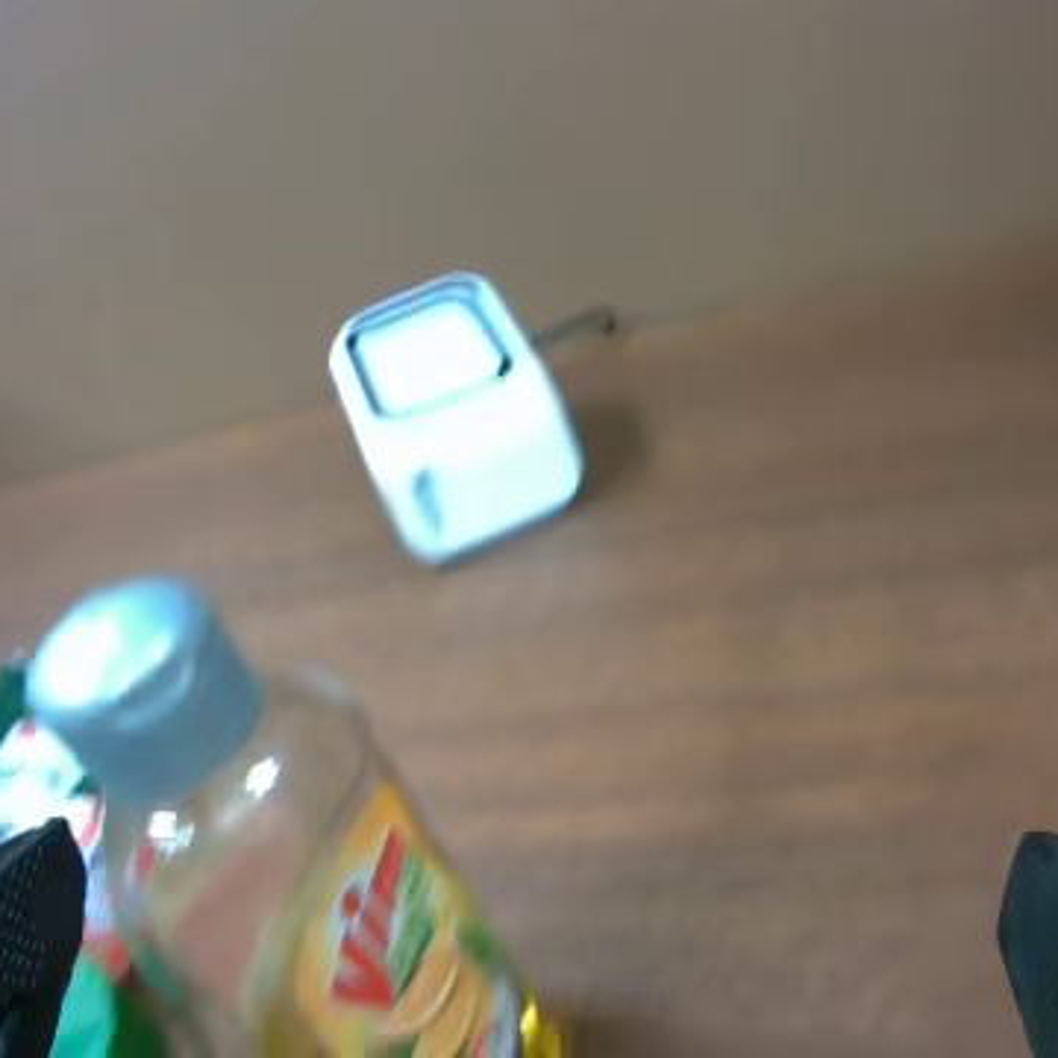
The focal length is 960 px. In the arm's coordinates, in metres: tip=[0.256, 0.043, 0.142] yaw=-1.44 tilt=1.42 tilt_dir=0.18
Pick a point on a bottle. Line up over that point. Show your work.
Bottle: at (289, 853)
Where the gripper would land: below the image
Error right in the image ~ -0.057 m
Error up in the image ~ 0.043 m
Image right, in the arm's axes = (cos(yaw), sin(yaw)) = (cos(-1.44), sin(-1.44)) = (0.130, -0.991)
Image up, in the arm's axes = (-sin(yaw), cos(yaw)) = (0.991, 0.130)
Move = error right * image right + error up * image up = -0.057 * (0.130, -0.991) + 0.043 * (0.991, 0.130) = (0.035, 0.062) m
Goal = tip + move = (0.256, 0.043) + (0.035, 0.062) = (0.291, 0.105) m
Distance to move = sqrt(0.035**2 + 0.062**2) = 0.071 m
Already lined up (within 0.02 m)? 0.071 >= 0.02, so no
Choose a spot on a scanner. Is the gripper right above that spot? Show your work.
Scanner: at (456, 418)
Where the gripper would land: below the image
Error right in the image ~ -0.075 m
Error up in the image ~ 0.328 m
Image right, in the arm's axes = (cos(yaw), sin(yaw)) = (cos(-1.44), sin(-1.44)) = (0.130, -0.991)
Image up, in the arm's axes = (-sin(yaw), cos(yaw)) = (0.991, 0.130)
Move = error right * image right + error up * image up = -0.075 * (0.130, -0.991) + 0.328 * (0.991, 0.130) = (0.315, 0.117) m
Goal = tip + move = (0.256, 0.043) + (0.315, 0.117) = (0.571, 0.160) m
Distance to move = sqrt(0.315**2 + 0.117**2) = 0.336 m
Lined up (within 0.02 m)? 0.336 >= 0.02, so no
